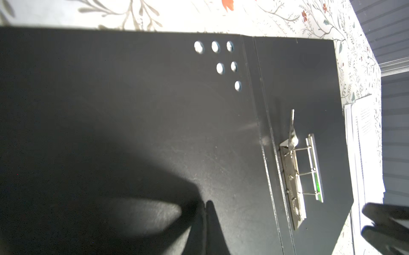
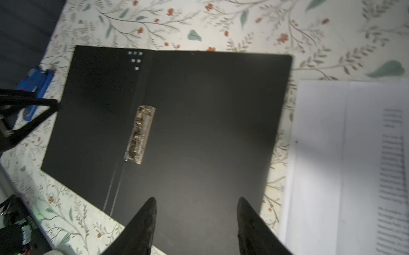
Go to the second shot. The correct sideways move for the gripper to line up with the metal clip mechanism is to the left.
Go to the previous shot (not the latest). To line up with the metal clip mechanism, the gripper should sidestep right.
